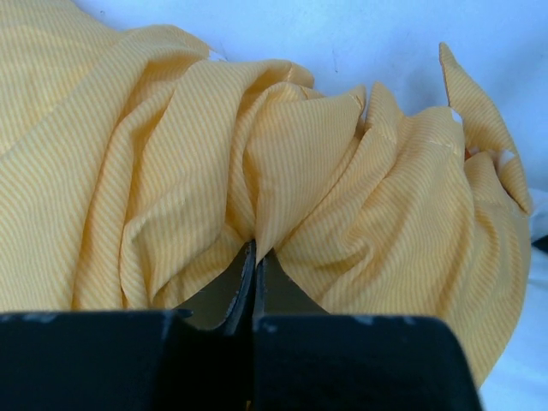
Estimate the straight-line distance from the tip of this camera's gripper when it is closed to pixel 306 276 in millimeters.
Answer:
28

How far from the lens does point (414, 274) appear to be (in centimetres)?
16.7

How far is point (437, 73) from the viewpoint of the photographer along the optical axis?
30.7 centimetres

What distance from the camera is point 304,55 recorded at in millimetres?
300

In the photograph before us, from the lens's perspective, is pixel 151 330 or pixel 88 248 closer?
pixel 151 330

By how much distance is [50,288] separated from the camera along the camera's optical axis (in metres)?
0.13

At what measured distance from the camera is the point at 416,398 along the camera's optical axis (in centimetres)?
2.9

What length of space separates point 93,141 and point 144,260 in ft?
0.18

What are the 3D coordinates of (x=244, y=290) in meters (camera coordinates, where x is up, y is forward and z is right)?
(-0.022, 0.092, -0.008)

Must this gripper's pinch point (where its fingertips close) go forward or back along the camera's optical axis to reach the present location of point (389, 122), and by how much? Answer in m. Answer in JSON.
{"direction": "forward", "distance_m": 0.039}

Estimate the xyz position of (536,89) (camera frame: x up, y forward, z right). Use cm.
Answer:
(11.2, 31.2, 24.8)

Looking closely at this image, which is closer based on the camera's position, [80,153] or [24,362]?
[24,362]

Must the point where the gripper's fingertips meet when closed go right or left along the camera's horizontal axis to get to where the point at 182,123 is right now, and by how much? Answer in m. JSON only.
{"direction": "left", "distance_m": 0.033}

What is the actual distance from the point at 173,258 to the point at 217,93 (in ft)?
0.24

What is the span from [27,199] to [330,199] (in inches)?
5.14

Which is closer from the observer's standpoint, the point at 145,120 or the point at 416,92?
the point at 145,120

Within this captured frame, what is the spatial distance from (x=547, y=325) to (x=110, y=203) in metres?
0.41

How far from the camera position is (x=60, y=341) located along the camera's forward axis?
1.26 inches

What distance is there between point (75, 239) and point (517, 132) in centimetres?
37.0

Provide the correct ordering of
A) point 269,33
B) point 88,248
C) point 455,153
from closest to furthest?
point 88,248 → point 455,153 → point 269,33

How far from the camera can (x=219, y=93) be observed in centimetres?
15.0

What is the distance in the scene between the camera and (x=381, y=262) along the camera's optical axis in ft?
0.53

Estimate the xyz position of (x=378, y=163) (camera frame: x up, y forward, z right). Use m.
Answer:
(0.024, 0.177, 0.056)

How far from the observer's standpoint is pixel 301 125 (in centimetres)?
15.5

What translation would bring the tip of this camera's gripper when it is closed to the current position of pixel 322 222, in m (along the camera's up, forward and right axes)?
(0.011, 0.009, 0.029)

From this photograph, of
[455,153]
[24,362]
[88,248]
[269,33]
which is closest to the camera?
[24,362]
